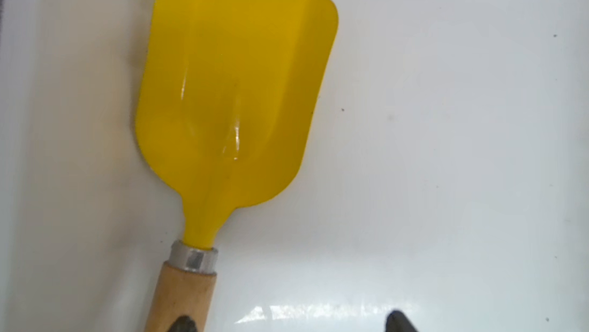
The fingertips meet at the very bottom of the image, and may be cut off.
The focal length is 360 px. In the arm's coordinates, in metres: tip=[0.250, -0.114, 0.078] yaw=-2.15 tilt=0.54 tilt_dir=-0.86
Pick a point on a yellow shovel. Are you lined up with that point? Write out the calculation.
Yellow shovel: at (232, 76)
Spot straight below the gripper: (269, 259)
Offset right in the picture: about -0.016 m
Offset up in the picture: about 0.068 m
Picture right, in the arm's axes = (cos(yaw), sin(yaw)) = (cos(-2.15), sin(-2.15)) = (-0.547, -0.837)
Picture up, in the arm's axes = (-sin(yaw), cos(yaw)) = (0.837, -0.547)
Move = offset right * picture right + offset up * picture up = -0.016 * (-0.547, -0.837) + 0.068 * (0.837, -0.547) = (0.066, -0.024) m
Goal = tip + move = (0.250, -0.114) + (0.066, -0.024) = (0.316, -0.138) m
Length of the move = sqrt(0.066^2 + (-0.024)^2) = 0.070 m
Lined up (within 0.02 m)? 0.070 >= 0.02, so no
